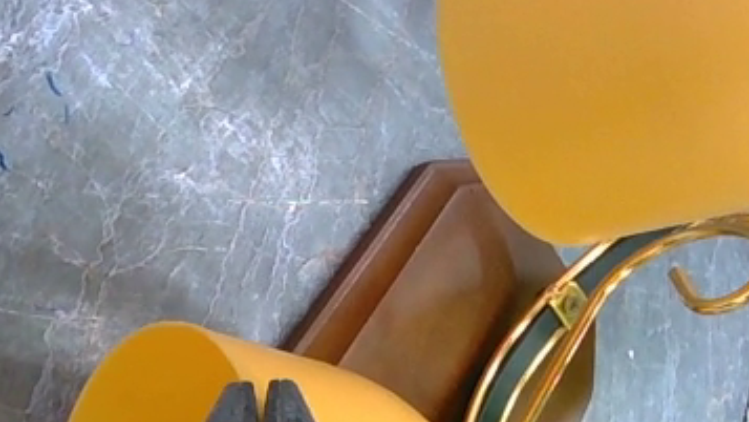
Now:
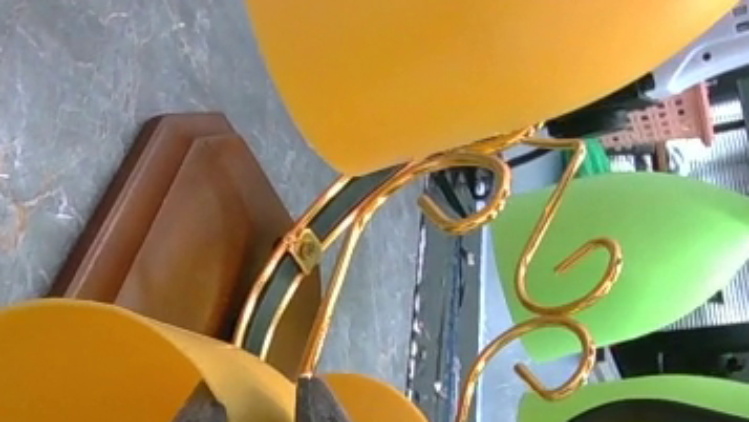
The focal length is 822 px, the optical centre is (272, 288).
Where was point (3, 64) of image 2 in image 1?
[372, 111]
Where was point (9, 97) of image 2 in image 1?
[374, 138]
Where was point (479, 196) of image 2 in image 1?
out of view
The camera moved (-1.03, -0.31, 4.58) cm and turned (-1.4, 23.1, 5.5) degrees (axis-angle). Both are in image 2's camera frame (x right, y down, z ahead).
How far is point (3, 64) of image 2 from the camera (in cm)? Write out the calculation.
In image 1: (372, 111)
Lens distortion: small
With the camera's turn undone = (372, 111) rotated by (1.4, -23.1, -5.5) degrees = (14, 90)
Disparity in y = 90 - 64 = 26 px
Pixels from centre = 90 - 288 = -198 px
Depth = (focal length × move down - pixels from centre × move ahead) / disparity = (822 × (-0.31) - (-198) × 4.58) / 26 = (-254.82 - (-906.84)) / 26 = 652.02 / 26 = 25.1 cm
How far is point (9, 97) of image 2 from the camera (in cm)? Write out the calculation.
In image 1: (374, 138)
Lens distortion: small
With the camera's turn undone = (374, 138) rotated by (1.4, -23.1, -5.5) degrees = (19, 118)
Disparity in y = 118 - 97 = 21 px
Pixels from centre = 118 - 288 = -170 px
Depth = (focal length × move down - pixels from centre × move ahead) / disparity = (822 × (-0.31) - (-170) × 4.58) / 21 = (-254.82 - (-778.6)) / 21 = 523.78 / 21 = 24.9 cm
